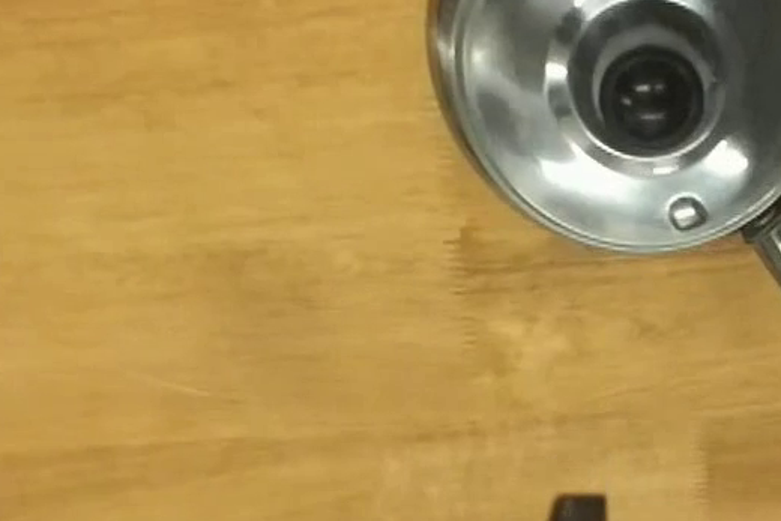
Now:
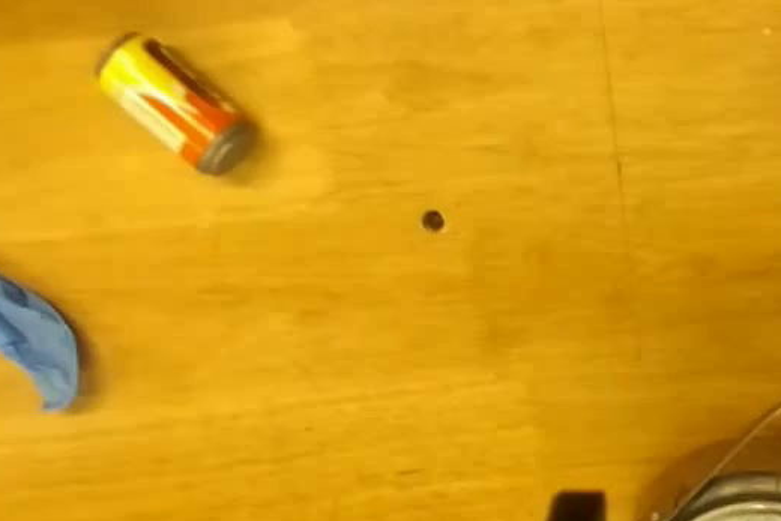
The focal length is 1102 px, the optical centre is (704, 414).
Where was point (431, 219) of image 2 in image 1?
out of view
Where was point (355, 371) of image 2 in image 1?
out of view
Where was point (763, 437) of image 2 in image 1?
out of view
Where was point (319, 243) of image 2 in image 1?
out of view
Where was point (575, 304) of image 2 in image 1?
out of view
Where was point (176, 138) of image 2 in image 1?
out of view
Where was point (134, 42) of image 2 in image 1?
out of view
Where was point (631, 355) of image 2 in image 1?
out of view
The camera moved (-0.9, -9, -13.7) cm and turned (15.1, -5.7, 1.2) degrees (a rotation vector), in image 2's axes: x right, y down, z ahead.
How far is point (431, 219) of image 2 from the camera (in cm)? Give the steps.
In image 1: out of view, so can't triangulate
Depth by eye ≈ 46.7 cm
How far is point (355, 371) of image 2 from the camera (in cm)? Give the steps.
In image 1: out of view, so can't triangulate
Depth by eye ≈ 48.2 cm
